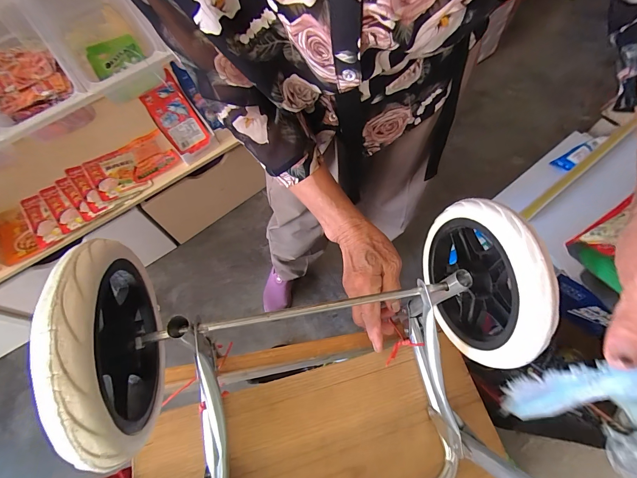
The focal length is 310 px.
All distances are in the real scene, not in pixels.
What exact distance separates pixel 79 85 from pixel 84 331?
77.4cm

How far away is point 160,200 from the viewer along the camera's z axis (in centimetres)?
98.6

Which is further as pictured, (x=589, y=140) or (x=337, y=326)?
(x=589, y=140)

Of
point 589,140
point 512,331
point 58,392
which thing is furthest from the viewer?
point 589,140

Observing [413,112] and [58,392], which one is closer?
[58,392]

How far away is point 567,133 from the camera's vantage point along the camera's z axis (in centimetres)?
139.1

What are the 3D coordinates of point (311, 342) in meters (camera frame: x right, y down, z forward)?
(-0.008, 0.123, 0.369)

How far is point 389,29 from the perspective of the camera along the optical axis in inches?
9.01

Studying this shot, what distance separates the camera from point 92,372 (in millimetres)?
164

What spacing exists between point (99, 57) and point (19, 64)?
0.568 ft

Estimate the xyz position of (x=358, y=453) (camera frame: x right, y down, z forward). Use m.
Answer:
(0.039, 0.209, 0.305)

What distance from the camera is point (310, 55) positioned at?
259mm

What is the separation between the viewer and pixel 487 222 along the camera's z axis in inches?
10.02

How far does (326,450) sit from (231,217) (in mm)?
1045

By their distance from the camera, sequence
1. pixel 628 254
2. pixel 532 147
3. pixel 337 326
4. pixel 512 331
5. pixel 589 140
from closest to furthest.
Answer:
pixel 628 254, pixel 512 331, pixel 337 326, pixel 589 140, pixel 532 147

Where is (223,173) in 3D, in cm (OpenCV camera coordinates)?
(-32.2, -21.9, 105.2)

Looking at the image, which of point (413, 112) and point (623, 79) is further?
point (413, 112)

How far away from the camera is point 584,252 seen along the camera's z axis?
0.859 ft

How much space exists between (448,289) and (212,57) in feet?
0.992

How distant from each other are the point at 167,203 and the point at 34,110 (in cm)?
37.8

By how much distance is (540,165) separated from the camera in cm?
128.6

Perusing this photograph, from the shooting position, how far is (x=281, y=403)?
1.056 ft

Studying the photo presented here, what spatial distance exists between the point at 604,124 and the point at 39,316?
1.813 m
